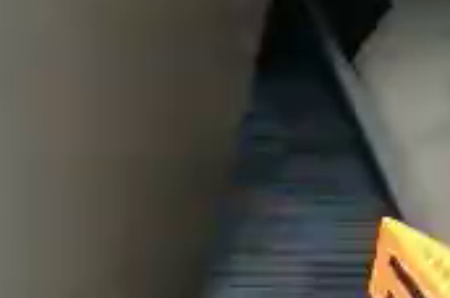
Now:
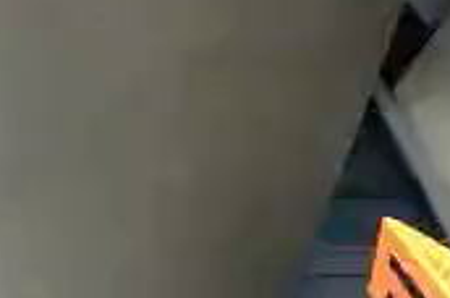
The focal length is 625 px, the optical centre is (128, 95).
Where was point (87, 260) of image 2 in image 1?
[12, 122]
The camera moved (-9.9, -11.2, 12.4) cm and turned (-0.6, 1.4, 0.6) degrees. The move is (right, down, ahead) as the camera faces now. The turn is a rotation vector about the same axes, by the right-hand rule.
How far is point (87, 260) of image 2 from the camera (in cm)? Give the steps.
In image 1: (12, 122)
Lens distortion: small
Without the rotation = (12, 122) rotated by (0.6, -1.4, -0.6) degrees = (-4, 117)
Disparity in y = 117 - 260 = -143 px
Pixels from centre = 117 - 95 = 22 px
Depth = (focal length * move down - pixels from centre * move ahead) / disparity = (625 * (-11.2) - 22 * 12.4) / (-143) = (-7000 - 272.8) / (-143) = -7272.8 / (-143) = 50.9 cm
